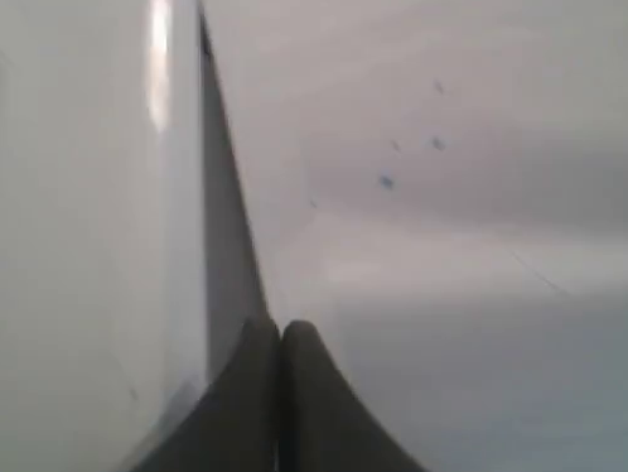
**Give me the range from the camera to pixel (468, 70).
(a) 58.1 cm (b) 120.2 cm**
a

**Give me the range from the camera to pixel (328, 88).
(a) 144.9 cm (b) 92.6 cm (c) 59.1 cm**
c

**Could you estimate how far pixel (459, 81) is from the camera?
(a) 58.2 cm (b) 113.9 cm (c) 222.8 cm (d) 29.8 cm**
a

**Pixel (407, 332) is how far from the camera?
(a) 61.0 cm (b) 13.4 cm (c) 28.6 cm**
a

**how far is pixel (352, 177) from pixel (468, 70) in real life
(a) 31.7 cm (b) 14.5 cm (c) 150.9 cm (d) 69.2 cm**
b

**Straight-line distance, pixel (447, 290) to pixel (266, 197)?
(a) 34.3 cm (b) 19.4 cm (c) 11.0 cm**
b

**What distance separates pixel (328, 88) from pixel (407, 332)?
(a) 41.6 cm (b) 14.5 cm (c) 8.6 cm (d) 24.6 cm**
d

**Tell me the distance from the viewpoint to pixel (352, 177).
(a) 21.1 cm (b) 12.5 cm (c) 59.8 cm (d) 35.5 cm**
c

